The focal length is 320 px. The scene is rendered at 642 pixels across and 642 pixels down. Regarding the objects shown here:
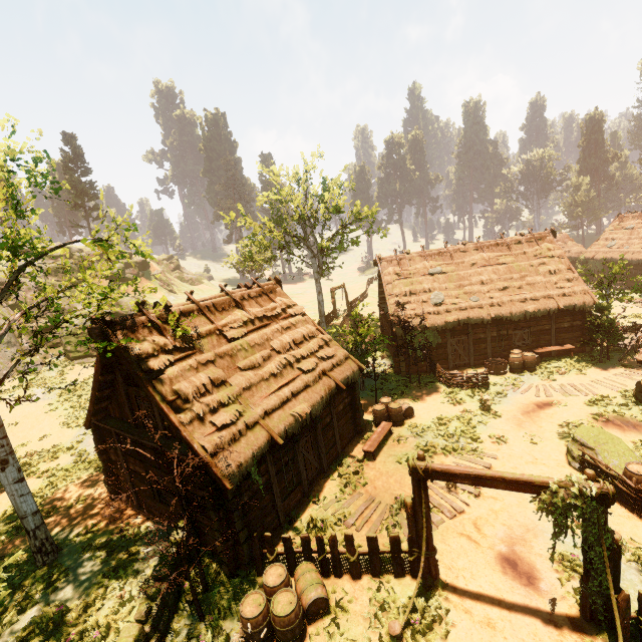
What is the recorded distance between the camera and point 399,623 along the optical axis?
738cm

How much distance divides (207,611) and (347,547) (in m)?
4.11

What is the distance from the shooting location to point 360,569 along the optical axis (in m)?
9.20

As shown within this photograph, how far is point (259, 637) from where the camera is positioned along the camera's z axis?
295 inches

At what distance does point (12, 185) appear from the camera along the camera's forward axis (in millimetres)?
9031

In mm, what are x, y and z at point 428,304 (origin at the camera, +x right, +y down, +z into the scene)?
(7217, -1108, 21484)

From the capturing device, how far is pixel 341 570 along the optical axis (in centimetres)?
925

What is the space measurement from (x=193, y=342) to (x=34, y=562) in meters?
9.43

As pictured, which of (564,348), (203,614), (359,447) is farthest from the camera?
(564,348)

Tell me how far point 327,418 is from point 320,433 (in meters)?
0.80

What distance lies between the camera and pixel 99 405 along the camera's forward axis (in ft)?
40.8

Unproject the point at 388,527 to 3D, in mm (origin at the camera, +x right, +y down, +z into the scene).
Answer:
(2200, 6698, 10430)

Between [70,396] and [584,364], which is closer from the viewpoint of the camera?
[584,364]

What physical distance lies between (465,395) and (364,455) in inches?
289

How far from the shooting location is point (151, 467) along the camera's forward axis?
11.4 metres

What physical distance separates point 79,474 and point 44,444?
6.10 metres

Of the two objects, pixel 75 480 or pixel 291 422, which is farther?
pixel 75 480

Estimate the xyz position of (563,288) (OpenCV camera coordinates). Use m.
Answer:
(15.46, -2.08, 20.48)

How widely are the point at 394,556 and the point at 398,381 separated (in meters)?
12.7

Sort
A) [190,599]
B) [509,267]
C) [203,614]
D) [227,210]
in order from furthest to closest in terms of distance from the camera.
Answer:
[227,210] > [509,267] > [190,599] > [203,614]

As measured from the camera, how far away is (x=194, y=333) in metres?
11.6

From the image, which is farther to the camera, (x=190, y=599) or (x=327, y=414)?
(x=327, y=414)

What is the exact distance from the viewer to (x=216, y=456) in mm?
9039
